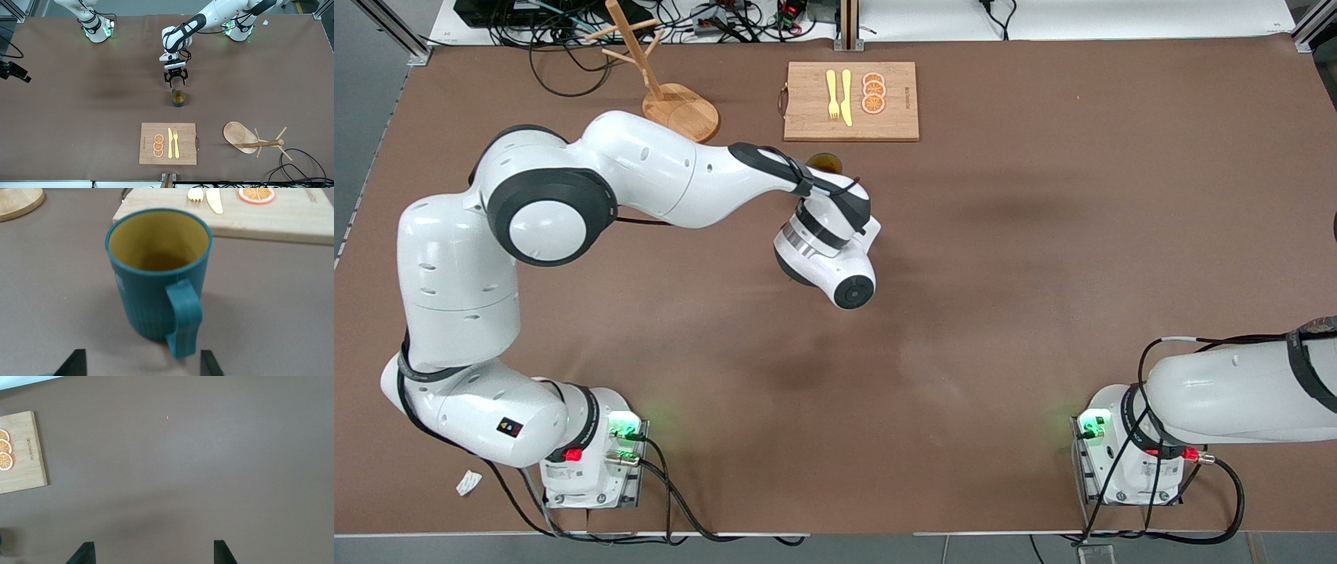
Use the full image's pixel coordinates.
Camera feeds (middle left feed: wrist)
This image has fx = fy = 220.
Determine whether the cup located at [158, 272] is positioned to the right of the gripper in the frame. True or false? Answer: true
